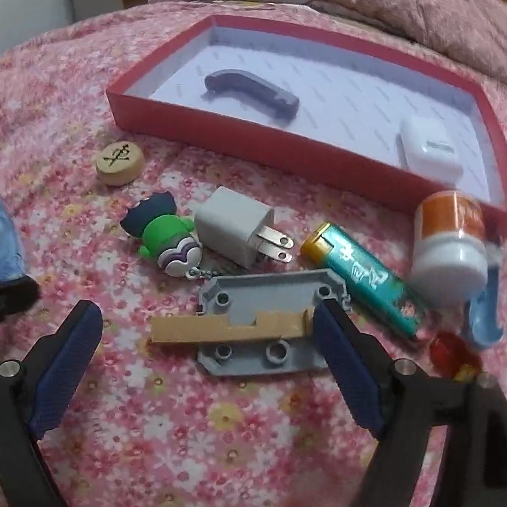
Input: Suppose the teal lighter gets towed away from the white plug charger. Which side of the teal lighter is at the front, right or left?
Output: right
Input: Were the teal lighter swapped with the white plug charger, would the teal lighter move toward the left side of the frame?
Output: yes
